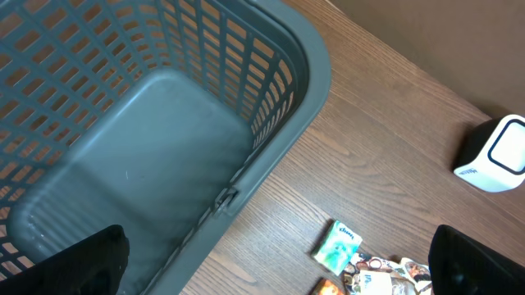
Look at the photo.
Query: Taking horizontal pixel position as a number rising toward the right, does the white barcode scanner score higher than the soft white-and-green Kleenex tissue pack?
Result: yes
Query: Relative to the white barcode scanner, is steering to the left a move away from or toward it?
Result: away from
Query: Picture a shutter sliding down over the image from the top. Which gets covered first: the white barcode scanner or the soft white-and-green Kleenex tissue pack?
Result: the white barcode scanner
Query: Cropping slivers off the image's upper edge, which object is lost sooner, the soft white-and-green Kleenex tissue pack or the white barcode scanner?
Result: the white barcode scanner
